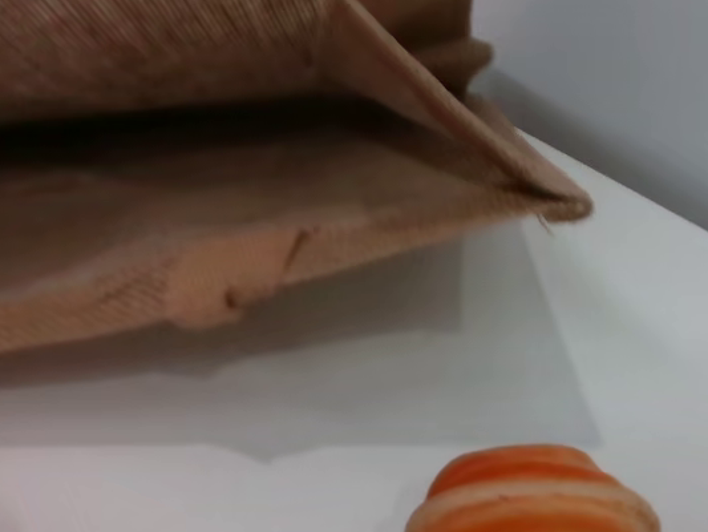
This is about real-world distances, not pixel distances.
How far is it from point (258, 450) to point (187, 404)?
0.033m

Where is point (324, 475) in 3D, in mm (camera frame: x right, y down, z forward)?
(-9, 65, 250)

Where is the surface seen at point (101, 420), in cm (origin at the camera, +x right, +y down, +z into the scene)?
(-8.4, 5.1, 26.8)

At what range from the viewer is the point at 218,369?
0.949 ft

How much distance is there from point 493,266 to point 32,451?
19.5 centimetres

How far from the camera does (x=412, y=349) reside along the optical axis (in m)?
0.300

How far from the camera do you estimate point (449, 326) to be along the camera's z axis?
12.25 inches

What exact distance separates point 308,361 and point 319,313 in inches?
1.10

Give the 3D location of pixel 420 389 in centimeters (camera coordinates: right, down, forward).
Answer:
(2.3, 4.3, 28.2)

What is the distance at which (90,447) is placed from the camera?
25.8 cm

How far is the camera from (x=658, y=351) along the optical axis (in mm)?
304

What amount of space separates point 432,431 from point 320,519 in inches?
1.97

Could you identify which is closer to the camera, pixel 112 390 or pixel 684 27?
pixel 112 390

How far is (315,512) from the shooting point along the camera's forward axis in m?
0.238

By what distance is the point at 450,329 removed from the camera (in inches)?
12.19

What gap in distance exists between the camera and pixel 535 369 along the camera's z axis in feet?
0.956

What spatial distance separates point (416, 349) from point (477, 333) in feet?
0.085

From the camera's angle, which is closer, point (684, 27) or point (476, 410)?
point (476, 410)

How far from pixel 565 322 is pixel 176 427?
15.4cm

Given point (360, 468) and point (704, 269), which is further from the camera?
point (704, 269)

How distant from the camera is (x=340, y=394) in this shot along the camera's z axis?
0.279 meters
